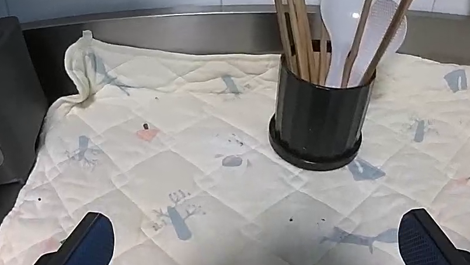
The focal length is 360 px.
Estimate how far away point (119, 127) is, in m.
0.44
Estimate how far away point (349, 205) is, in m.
0.36
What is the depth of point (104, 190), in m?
0.36
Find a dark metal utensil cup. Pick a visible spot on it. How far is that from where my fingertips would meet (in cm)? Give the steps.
Where the fingertips would meet: pixel (254, 204), depth ≈ 13.1 cm
Dark metal utensil cup: pixel (316, 124), depth ≈ 36.4 cm
Forward = object depth − fingertip depth = 36.4 − 13.1 = 23.3 cm
Right of the fingertips ≈ 6.3 cm
Down from the fingertips ≈ -2.1 cm
Straight-line distance = √(forward² + right² + down²) = √(23.3² + 6.3² + (-2.1)²) = 24.2 cm
